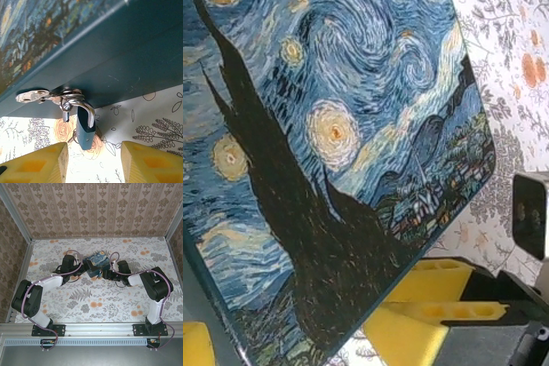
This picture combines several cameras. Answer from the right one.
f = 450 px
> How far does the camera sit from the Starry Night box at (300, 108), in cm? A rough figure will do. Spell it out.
Fourteen centimetres.
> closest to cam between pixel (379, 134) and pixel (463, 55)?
Pixel (379, 134).
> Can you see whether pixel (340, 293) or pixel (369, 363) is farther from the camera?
Pixel (369, 363).
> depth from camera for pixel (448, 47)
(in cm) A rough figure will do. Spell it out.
Twenty-one centimetres.
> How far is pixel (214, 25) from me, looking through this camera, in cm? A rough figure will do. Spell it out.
Twelve centimetres.
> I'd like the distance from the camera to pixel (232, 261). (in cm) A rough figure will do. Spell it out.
Eleven centimetres.
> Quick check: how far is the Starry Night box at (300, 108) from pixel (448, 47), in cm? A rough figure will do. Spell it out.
Ten centimetres.
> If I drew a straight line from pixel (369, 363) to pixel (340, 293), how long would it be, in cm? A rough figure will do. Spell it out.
Thirteen centimetres.
